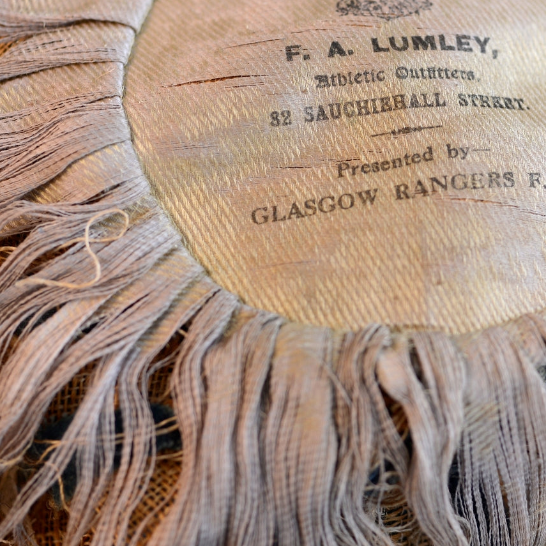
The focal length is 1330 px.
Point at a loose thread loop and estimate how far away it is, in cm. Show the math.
Location: (87, 251)
Opposite edges: (54, 286), (124, 211)
Apparent size = sqrt((124 - 54)**2 + (286 - 211)**2) = 103 px
Real size ~ 1.6 cm
Depth = focal length * real size / apparent size = 1330 * 1.6 / 103 = 20.7 cm
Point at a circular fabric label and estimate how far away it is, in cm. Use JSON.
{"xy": [394, 122], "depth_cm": 23.0}
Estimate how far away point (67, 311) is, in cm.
21.0
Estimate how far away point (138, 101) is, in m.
0.232
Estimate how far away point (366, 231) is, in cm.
22.0
